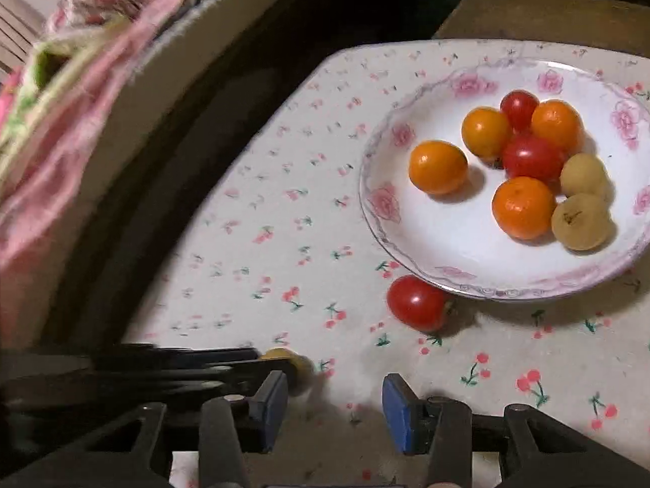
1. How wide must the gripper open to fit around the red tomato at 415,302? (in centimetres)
approx. 2.3 centimetres
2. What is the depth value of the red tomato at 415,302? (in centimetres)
approx. 17.7 centimetres
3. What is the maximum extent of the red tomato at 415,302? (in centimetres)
approx. 3.2 centimetres
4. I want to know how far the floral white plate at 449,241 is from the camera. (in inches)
approx. 7.9 inches
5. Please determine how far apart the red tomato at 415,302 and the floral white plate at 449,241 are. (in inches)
approx. 1.9 inches
